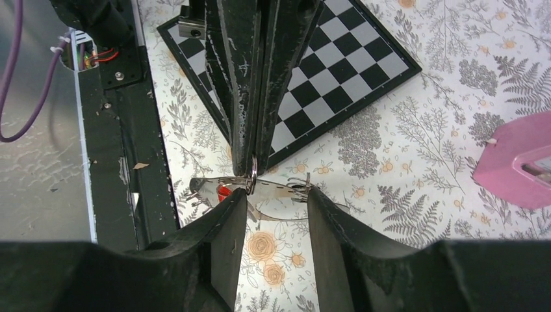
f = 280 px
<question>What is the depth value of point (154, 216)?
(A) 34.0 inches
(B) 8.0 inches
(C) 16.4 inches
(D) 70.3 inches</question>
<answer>(C) 16.4 inches</answer>
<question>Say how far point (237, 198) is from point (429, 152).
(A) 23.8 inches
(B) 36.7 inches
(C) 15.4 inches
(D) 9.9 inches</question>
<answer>(C) 15.4 inches</answer>
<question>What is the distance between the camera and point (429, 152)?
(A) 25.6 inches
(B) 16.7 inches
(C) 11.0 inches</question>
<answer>(B) 16.7 inches</answer>
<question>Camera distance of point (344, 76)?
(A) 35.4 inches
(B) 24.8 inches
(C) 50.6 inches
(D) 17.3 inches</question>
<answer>(D) 17.3 inches</answer>
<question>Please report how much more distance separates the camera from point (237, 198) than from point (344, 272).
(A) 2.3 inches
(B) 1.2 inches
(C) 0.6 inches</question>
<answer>(A) 2.3 inches</answer>
